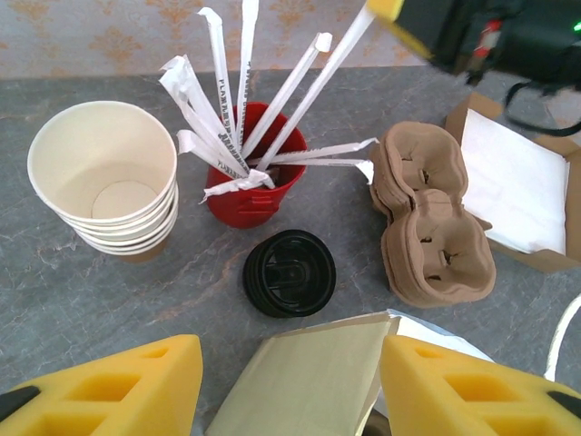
Prompt: With a barrier placed midway between the brown pulp cup carrier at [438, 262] and the black lid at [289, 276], which side of it in the image, left or right, would the arm reach to grab the black lid?
Response: left

Prompt: If x-coordinates increased from the right edge toward the left edge, would the black lid have a higher x-coordinate than the brown pulp cup carrier?
Response: yes

